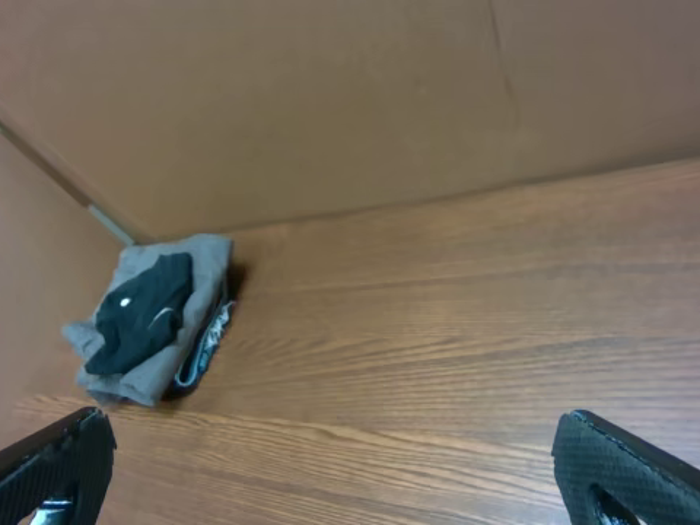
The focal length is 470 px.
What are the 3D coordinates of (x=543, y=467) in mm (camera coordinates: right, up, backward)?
(177, -188, -439)

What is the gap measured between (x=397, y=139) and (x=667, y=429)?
17.85 inches

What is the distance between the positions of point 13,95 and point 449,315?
78.3 centimetres

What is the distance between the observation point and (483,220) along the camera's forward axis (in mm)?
673

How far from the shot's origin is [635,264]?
531mm

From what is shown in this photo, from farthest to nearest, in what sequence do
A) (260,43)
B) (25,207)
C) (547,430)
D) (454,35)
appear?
(25,207) > (260,43) > (454,35) > (547,430)

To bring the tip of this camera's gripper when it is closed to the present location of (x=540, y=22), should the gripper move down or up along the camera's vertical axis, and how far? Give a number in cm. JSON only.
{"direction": "up", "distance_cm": 28.5}

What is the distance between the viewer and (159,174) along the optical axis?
848 millimetres

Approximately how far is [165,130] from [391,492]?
0.619 meters

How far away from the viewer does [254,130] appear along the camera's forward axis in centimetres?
70.7

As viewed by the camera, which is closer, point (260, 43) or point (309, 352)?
point (260, 43)

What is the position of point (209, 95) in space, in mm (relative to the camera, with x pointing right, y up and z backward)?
(-202, 239, -667)

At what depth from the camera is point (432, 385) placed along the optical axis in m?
0.542

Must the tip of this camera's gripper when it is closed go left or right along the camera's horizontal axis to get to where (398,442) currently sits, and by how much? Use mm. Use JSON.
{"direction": "right", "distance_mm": 56}

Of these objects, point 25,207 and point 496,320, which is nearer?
point 496,320

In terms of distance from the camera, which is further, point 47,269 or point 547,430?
point 47,269

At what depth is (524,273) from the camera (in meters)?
0.587

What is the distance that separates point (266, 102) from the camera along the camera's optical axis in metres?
0.656

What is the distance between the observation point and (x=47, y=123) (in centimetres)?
80.0

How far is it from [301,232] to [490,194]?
330 mm

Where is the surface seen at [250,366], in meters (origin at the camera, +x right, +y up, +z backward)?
(-0.145, -0.151, -0.682)

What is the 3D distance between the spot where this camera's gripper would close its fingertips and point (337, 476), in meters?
0.469

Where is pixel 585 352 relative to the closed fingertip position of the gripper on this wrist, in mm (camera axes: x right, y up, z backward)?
(245, -58, -397)

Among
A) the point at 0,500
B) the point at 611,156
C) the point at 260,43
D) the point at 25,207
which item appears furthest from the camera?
the point at 25,207

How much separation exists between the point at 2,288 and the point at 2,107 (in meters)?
0.338

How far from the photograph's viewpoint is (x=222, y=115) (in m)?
0.695

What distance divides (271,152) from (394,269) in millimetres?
266
